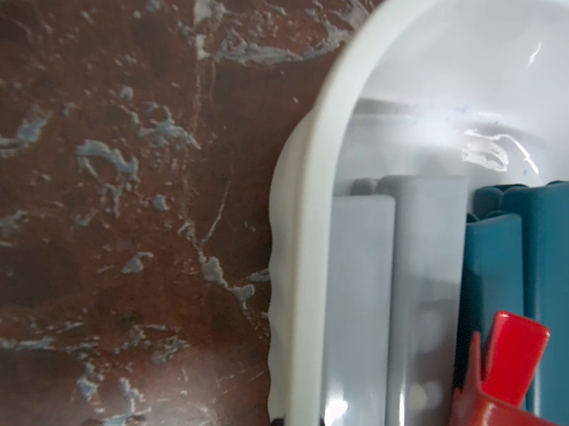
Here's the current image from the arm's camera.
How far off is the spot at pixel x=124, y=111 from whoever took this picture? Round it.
Its depth is about 0.11 m.
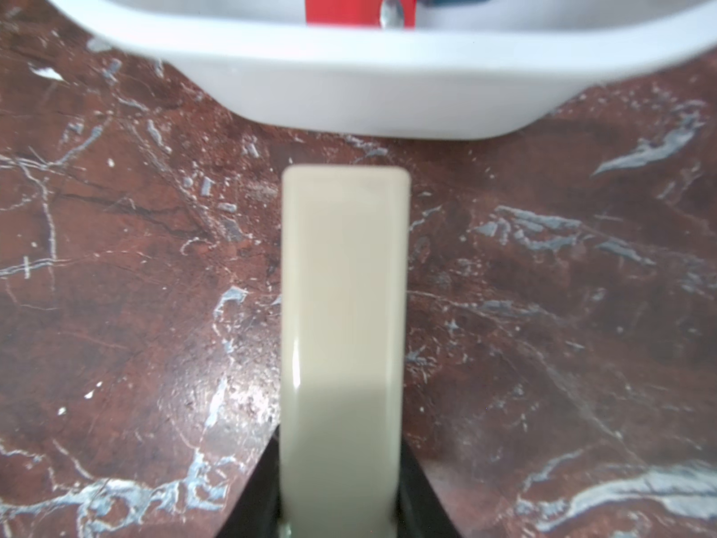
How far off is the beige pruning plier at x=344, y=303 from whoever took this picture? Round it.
Its depth is about 0.06 m.
